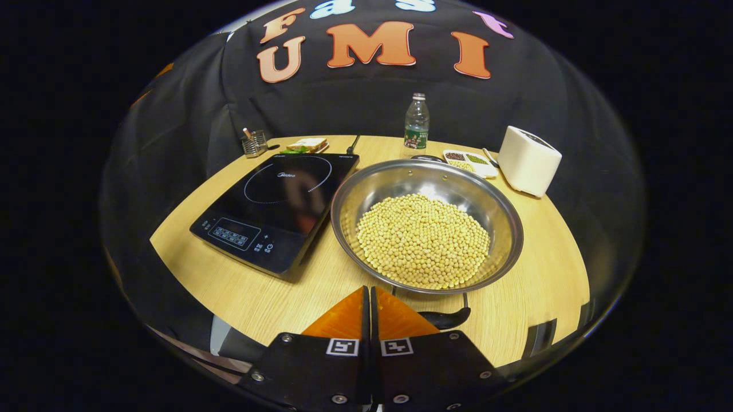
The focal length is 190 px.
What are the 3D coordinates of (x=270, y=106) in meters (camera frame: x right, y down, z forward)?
(-0.474, -0.579, 0.663)

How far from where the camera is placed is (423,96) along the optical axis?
0.324 meters

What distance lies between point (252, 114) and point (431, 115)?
0.883m

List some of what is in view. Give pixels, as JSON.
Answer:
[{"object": "wooden table", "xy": [538, 286]}]

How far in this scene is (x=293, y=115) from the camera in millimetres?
691

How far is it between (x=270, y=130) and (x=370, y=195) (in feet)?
2.692

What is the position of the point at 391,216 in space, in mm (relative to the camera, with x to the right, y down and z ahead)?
(37, 9, 265)

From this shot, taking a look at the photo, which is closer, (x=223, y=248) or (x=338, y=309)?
(x=338, y=309)

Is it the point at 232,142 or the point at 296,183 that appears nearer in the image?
the point at 296,183

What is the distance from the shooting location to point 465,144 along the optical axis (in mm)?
663

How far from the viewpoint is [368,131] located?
0.710m

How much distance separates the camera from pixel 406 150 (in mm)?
421

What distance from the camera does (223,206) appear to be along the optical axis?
247mm

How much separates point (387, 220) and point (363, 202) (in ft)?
0.154

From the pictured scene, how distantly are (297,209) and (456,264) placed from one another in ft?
0.737

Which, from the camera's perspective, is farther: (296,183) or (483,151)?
(483,151)

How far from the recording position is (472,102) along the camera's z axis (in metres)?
0.526

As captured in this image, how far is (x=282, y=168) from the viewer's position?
342 millimetres
